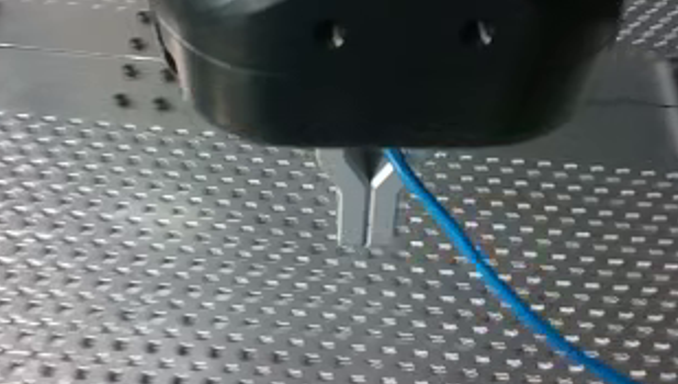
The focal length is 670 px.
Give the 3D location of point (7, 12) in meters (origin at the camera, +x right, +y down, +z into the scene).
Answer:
(-0.281, -0.153, 0.561)

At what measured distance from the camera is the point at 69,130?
50.1 centimetres

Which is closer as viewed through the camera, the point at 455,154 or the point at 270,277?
the point at 270,277

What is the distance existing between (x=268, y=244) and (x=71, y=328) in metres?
0.139

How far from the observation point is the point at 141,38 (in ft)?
1.820

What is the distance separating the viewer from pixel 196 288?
444mm

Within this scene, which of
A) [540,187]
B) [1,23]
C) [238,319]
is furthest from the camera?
[1,23]

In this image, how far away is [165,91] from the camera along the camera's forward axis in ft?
1.735

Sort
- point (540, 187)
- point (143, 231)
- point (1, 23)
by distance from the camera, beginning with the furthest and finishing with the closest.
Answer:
point (1, 23) → point (540, 187) → point (143, 231)

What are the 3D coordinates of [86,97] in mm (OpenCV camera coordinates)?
(-198, -74, 519)

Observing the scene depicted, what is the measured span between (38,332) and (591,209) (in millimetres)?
393

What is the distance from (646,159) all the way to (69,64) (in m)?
0.463

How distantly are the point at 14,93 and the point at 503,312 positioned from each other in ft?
1.322

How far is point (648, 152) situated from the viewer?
1.744 ft

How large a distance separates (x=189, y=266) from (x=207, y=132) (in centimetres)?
11.4

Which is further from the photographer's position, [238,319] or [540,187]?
[540,187]

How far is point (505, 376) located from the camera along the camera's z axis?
0.430m

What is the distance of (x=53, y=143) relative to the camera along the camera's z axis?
0.495 metres

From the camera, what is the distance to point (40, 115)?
1.666 feet

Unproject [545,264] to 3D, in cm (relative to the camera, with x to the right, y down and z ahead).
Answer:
(14.4, 5.1, 47.3)

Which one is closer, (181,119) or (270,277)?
(270,277)

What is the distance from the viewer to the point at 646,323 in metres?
0.455

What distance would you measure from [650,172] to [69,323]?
0.435 meters
